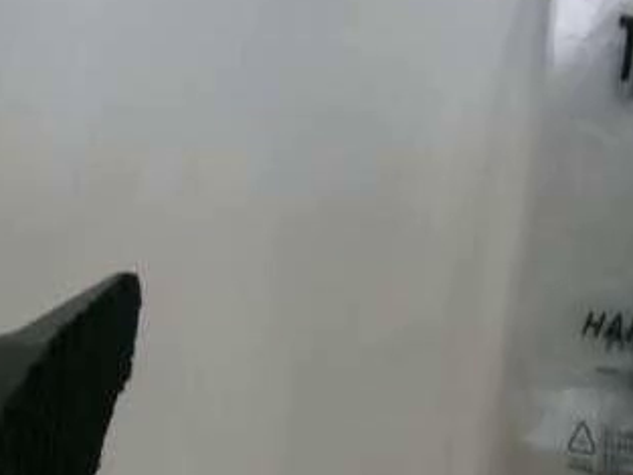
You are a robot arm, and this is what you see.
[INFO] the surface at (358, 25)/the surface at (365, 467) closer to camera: surface at (358, 25)
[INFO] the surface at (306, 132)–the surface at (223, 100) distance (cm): 6
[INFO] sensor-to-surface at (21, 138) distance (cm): 48
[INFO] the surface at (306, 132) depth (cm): 47
